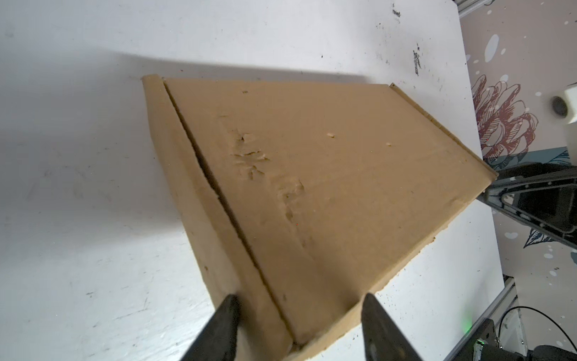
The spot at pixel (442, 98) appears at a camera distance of 49.4 cm.
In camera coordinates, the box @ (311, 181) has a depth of 14.3 cm.
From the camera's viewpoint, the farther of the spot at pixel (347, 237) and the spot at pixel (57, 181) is the spot at pixel (57, 181).
